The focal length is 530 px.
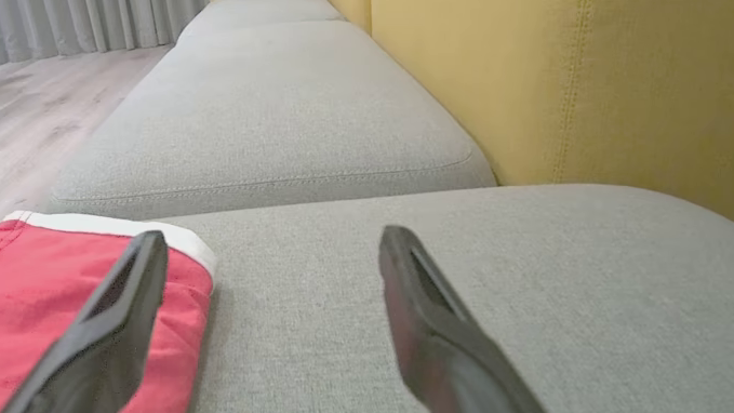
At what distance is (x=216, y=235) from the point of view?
40.2 cm

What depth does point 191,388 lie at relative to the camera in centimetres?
23.6

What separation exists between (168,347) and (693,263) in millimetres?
331

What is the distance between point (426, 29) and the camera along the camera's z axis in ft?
3.248

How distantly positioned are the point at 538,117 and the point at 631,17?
0.128 metres

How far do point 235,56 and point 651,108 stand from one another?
753 mm

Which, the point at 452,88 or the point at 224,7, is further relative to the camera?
the point at 224,7

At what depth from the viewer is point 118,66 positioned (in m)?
2.884

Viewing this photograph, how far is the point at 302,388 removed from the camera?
25.6 centimetres

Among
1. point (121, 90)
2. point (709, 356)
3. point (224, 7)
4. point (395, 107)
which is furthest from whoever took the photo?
point (121, 90)

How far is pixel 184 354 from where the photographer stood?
23.8cm

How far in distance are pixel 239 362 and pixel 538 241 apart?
9.07 inches

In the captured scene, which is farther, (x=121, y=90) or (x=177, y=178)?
(x=121, y=90)

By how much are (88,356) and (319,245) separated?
31.0 cm

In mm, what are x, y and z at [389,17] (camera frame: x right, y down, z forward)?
(51, -454, 1306)

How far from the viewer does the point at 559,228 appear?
16.31 inches

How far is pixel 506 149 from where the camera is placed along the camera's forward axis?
0.677 meters

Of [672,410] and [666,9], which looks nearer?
[672,410]

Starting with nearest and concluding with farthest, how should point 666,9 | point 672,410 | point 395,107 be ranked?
point 672,410 < point 666,9 < point 395,107

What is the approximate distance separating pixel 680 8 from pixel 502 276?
1.166 feet

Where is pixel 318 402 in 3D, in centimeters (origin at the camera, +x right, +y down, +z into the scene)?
(-2.3, 9.2, 24.8)

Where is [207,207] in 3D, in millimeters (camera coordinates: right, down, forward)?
(-182, 1, 585)

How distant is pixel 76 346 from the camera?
0.236ft
